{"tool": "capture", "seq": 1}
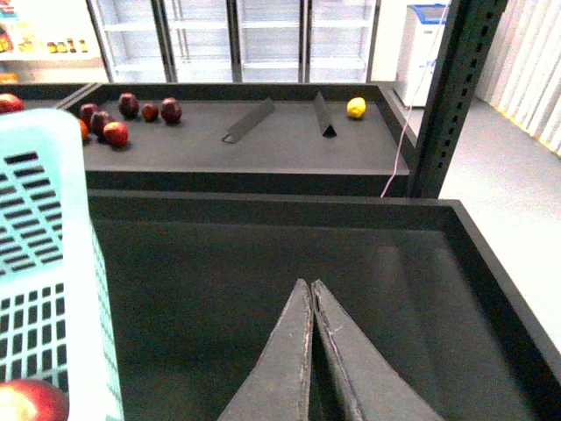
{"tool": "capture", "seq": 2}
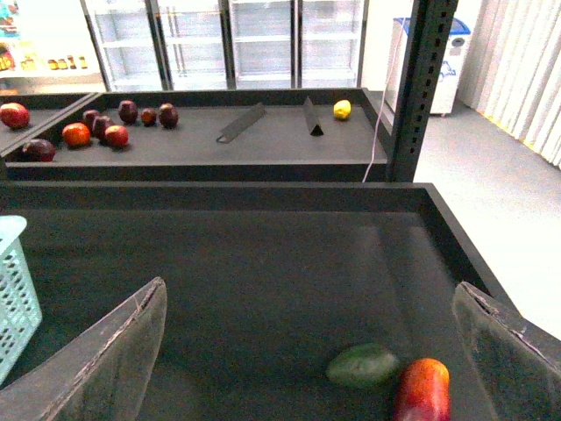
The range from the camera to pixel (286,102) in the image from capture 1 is 143.7 cm.
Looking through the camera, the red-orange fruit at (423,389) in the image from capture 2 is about 42.1 cm away.
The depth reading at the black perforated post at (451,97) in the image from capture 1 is 62.2 cm.
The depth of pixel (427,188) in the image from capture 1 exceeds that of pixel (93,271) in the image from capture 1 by 53.6 cm.
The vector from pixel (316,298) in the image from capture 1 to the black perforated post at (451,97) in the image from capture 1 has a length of 65.4 cm.
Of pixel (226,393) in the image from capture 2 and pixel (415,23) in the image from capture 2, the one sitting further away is pixel (415,23) in the image from capture 2.
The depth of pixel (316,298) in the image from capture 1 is 8.8 cm.
